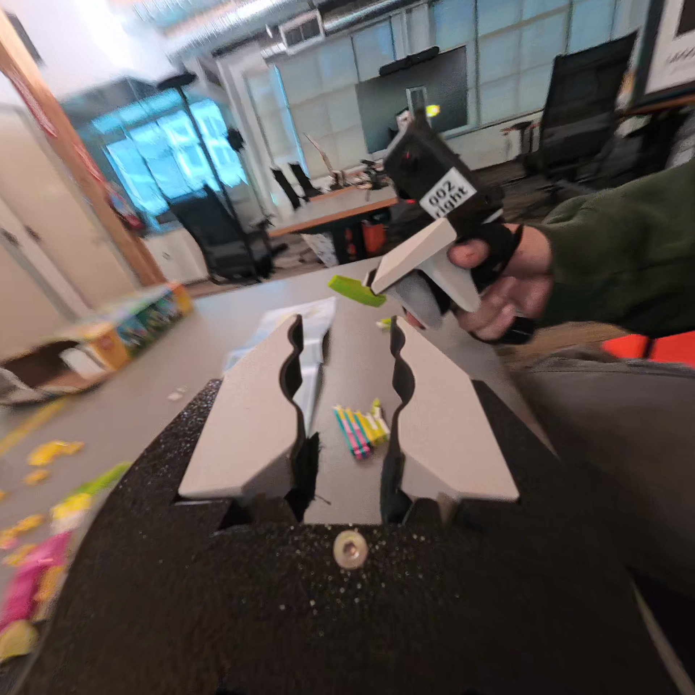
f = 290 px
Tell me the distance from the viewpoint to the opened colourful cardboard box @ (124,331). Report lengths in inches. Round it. ~20in.
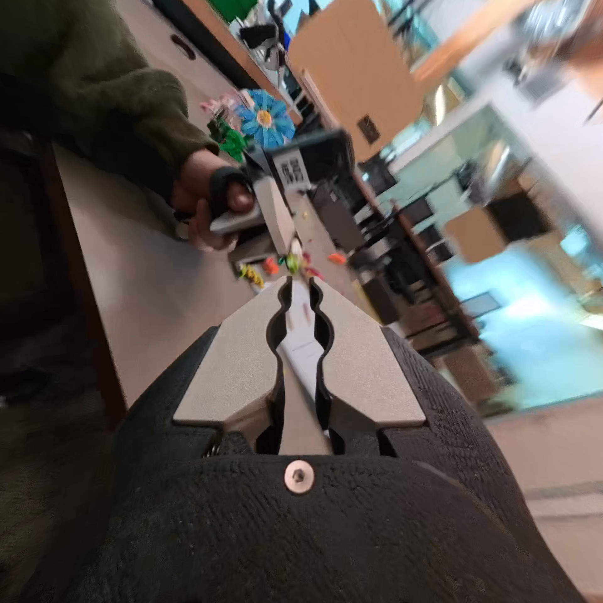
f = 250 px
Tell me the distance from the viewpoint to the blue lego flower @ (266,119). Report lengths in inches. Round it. ~18in.
